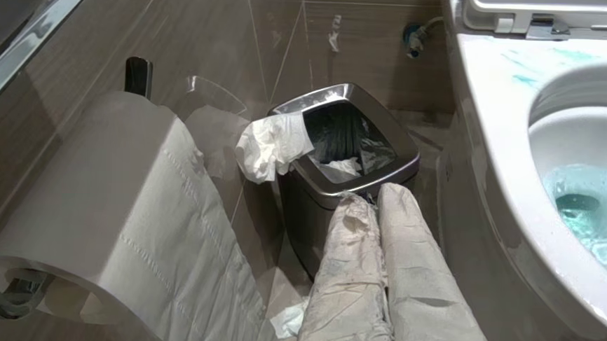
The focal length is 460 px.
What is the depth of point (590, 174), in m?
0.68
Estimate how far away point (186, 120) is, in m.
0.47
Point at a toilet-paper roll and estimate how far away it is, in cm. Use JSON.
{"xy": [120, 225], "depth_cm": 20.8}
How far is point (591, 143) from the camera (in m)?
0.65
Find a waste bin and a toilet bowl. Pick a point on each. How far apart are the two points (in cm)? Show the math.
Waste bin: pixel (363, 157), depth ≈ 80.2 cm
Toilet bowl: pixel (603, 122), depth ≈ 63.3 cm
Difference in the image plane ≈ 32.4 cm
Depth difference = 80.2 - 63.3 = 16.9 cm
Straight-line distance = sqrt(difference in the image plane^2 + depth difference^2) = sqrt(32.4^2 + 16.9^2) = 36.5 cm
